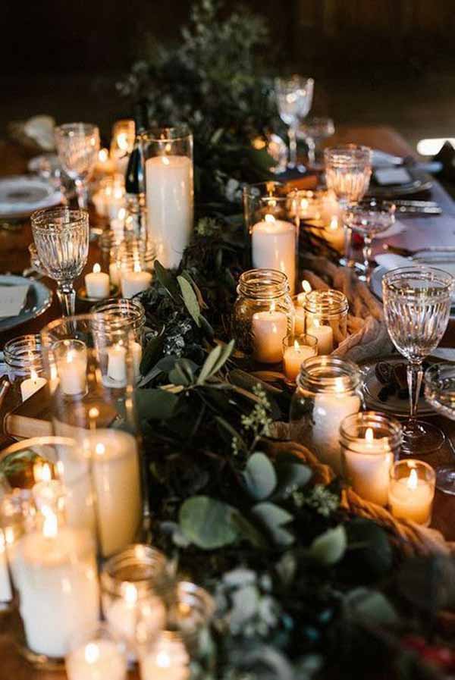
1. Okay, and how long is the glass jar with candle at (x=98, y=418)?
1) 23 cm
2) 37 cm
3) 15 cm
1
2. If I'm looking through this camera, how far away is the crystal wine glass at (x=348, y=180)?
1) 347 cm
2) 220 cm
2
3. I need the length of the glass votive holder at (x=324, y=405).
1) 16 cm
2) 11 cm
2
4. Can you estimate how wide the tall pillar candle at (x=169, y=206) actually is?
1) 7 cm
2) 4 cm
3) 2 cm
4) 11 cm
1
